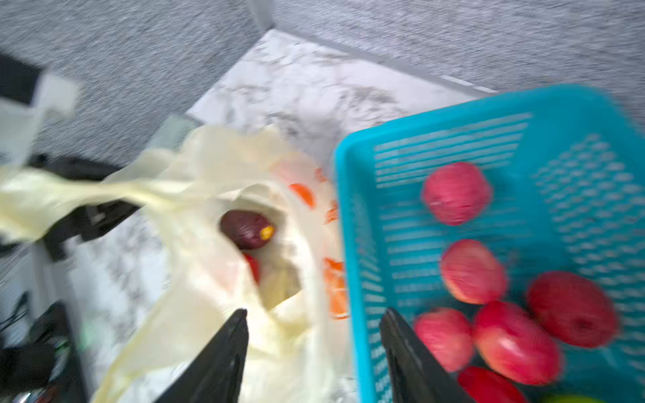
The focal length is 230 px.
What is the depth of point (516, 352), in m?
0.191
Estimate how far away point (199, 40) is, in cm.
54.0
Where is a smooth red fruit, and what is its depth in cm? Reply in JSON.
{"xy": [458, 190], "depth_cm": 25.3}
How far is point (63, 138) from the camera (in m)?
0.458
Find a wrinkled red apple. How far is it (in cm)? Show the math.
Location: (516, 347)
Endpoints: (493, 369), (537, 324)
Size in pixels = √((537 - 493)² + (369 - 324)²) = 63 px
True size ≈ 5.3 cm
Depth = focal length × true size / size in pixels = 230 × 5.3 / 63 = 19.3 cm
